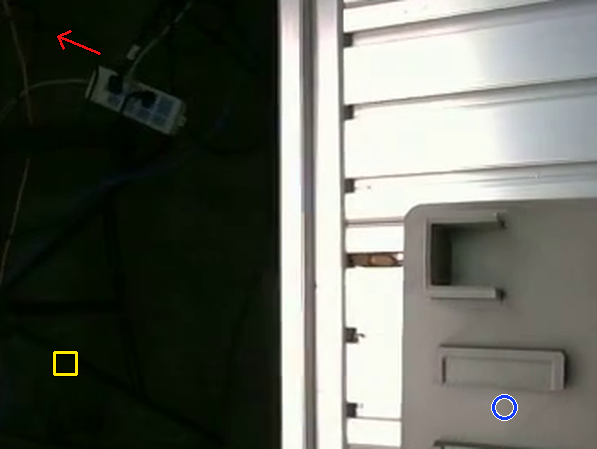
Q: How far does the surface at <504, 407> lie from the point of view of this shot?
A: Depth: 31 cm.
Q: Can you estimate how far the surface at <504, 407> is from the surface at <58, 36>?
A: I'd say 150 cm.
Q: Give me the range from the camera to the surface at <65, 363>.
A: Roughly 145 cm from the viewpoint.
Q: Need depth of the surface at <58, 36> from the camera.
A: It's 156 cm away.
